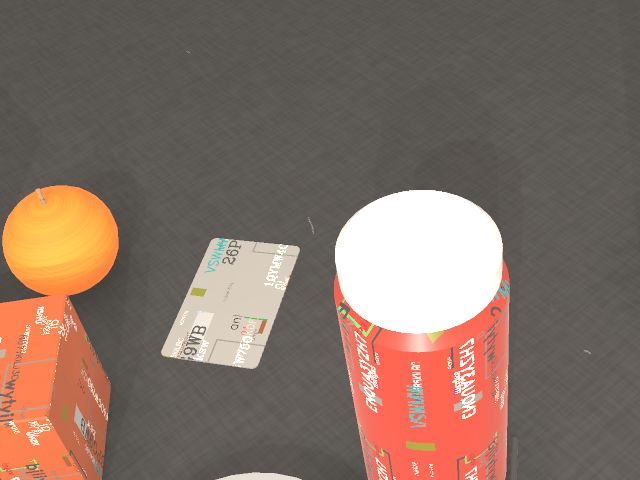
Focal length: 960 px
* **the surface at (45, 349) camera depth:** 0.422 metres
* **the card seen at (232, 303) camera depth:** 0.523 metres
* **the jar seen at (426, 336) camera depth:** 0.324 metres
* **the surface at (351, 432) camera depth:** 0.458 metres
